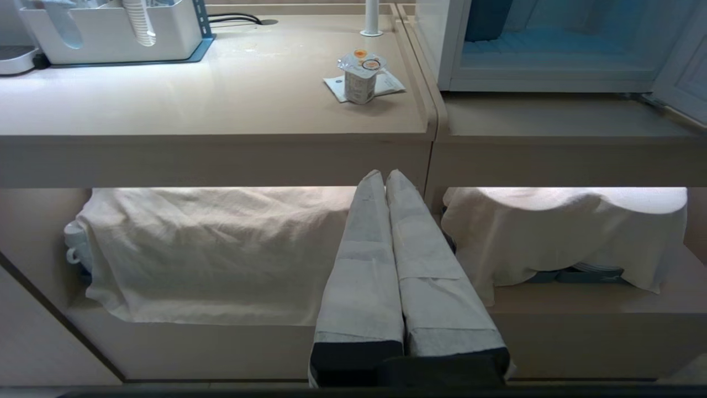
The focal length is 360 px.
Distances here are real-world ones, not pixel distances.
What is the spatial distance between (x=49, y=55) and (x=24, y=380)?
3.120 ft

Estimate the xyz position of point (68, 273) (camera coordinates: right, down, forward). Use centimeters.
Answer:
(-69.3, 17.1, 86.5)

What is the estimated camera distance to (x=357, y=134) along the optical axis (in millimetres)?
524

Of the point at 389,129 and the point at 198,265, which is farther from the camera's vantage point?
the point at 198,265

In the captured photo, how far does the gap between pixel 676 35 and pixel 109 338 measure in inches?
52.32

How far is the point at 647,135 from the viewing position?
0.53m

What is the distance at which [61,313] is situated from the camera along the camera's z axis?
33.61 inches

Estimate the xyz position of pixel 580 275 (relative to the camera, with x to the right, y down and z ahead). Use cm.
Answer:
(57.8, 18.2, 90.7)

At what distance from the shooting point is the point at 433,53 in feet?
2.04

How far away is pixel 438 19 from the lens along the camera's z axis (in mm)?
580

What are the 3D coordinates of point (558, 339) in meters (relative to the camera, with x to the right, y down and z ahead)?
(0.542, 0.359, 0.945)

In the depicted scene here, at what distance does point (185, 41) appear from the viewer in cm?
73.7

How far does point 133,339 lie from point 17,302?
0.846 ft

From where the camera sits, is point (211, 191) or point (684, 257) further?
point (684, 257)

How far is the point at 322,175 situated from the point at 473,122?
0.25m

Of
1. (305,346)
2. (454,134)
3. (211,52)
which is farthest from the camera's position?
(305,346)

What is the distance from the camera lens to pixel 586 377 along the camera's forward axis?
3.576ft

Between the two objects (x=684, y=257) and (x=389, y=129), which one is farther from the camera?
(x=684, y=257)

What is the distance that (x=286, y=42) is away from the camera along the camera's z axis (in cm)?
84.8

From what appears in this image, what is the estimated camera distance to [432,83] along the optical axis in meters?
0.59

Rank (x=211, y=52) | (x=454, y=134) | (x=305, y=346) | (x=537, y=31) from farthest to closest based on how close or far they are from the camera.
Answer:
(x=305, y=346) → (x=211, y=52) → (x=537, y=31) → (x=454, y=134)

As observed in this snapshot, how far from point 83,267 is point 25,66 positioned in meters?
0.47

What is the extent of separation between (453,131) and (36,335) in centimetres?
109.6
